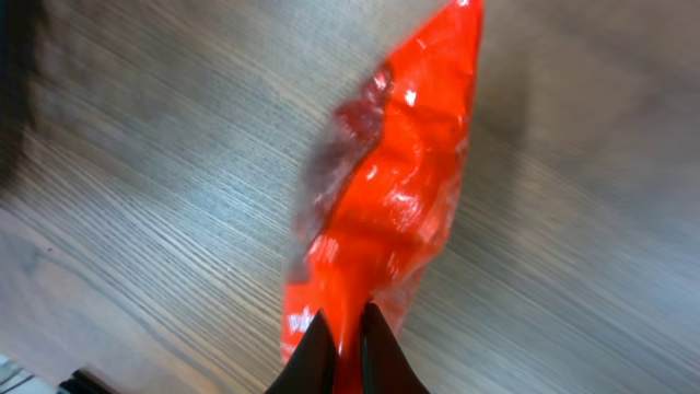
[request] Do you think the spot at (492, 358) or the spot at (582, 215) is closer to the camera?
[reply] The spot at (582, 215).
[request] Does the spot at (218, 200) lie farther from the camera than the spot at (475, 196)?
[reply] Yes.
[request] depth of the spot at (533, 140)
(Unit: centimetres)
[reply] Roughly 17 centimeters.
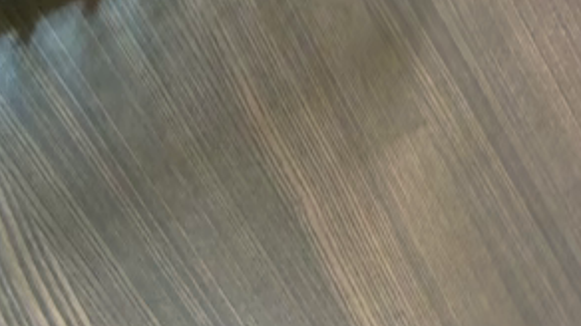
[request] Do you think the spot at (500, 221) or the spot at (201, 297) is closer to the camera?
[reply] The spot at (201, 297).
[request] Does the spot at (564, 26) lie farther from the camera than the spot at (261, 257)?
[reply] Yes.
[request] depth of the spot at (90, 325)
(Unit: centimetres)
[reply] Roughly 30 centimeters.
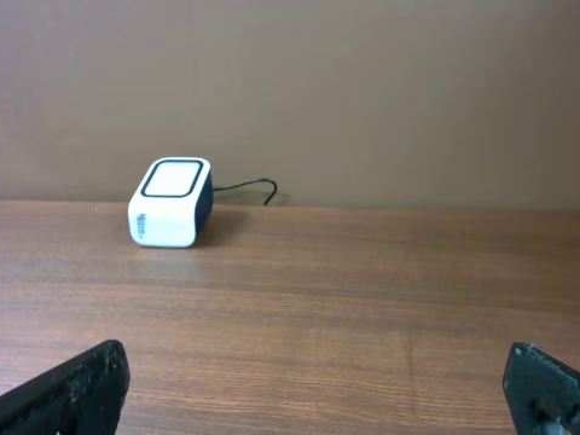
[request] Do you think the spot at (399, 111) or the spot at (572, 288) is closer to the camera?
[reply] The spot at (572, 288).
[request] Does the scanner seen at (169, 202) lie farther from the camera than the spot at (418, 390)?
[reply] Yes.
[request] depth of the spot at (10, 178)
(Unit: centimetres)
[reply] Roughly 71 centimeters.
